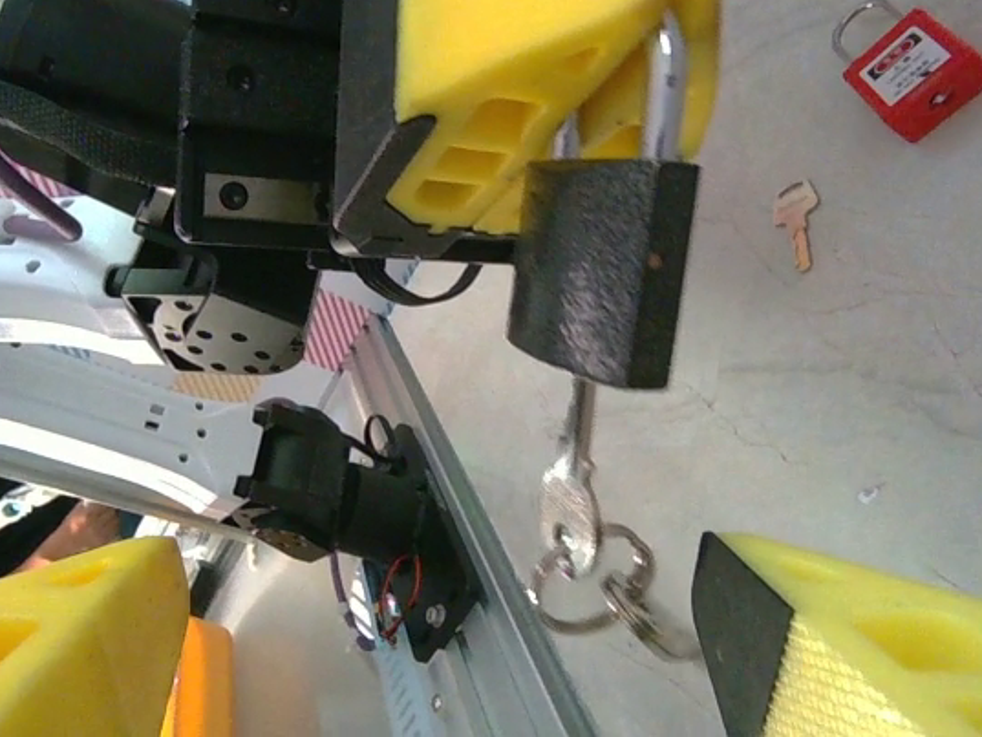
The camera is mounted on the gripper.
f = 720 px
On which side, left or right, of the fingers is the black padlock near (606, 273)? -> right
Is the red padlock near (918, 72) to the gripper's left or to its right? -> right
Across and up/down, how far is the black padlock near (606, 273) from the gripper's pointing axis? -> right by 0.8 in / up by 1.4 in
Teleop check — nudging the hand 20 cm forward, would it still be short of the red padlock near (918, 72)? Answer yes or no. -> yes
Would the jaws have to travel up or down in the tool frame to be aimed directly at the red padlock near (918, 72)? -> up
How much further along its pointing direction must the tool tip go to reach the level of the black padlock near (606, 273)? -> 0.5 in
